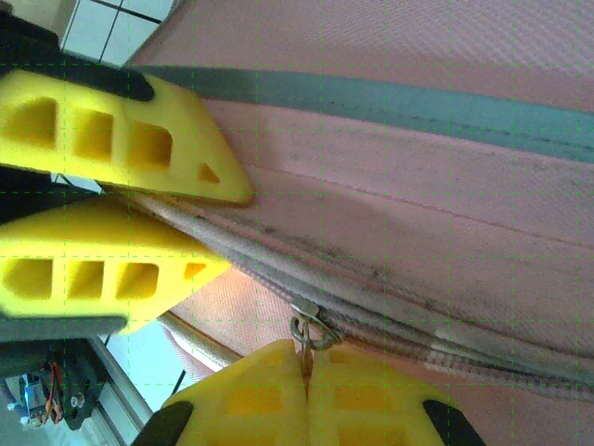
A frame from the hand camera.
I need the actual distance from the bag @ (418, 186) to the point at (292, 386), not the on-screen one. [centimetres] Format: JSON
{"result_cm": 6.0}

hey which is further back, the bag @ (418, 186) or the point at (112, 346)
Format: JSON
{"result": "point at (112, 346)"}

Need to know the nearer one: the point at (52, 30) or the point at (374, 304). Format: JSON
{"result": "point at (374, 304)"}

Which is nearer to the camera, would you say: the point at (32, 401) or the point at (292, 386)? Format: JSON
{"result": "point at (292, 386)"}

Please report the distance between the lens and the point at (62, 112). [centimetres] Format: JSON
{"result_cm": 7.6}

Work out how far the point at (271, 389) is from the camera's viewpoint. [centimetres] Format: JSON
{"result_cm": 6.9}

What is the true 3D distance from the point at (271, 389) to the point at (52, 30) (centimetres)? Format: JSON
{"result_cm": 60.5}

